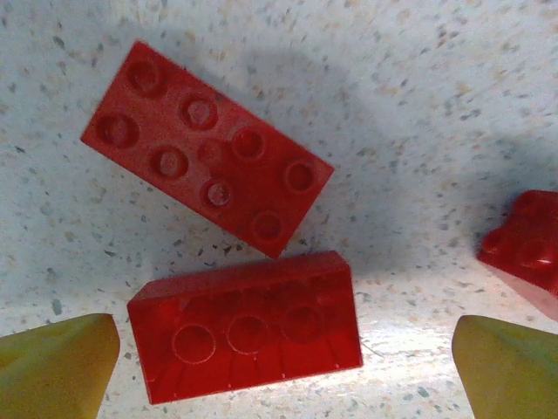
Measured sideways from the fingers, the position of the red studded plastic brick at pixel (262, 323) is 0.6 centimeters to the left.
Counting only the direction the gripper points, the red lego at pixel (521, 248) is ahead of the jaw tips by 1.9 centimeters.
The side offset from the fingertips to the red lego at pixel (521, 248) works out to 7.1 centimeters to the right.
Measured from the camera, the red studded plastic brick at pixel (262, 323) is 9.8 centimeters away.
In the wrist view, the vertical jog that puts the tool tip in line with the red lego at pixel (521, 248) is 1.6 centimeters up.
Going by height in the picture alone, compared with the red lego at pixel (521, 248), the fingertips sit lower.
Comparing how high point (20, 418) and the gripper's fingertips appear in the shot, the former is lower.
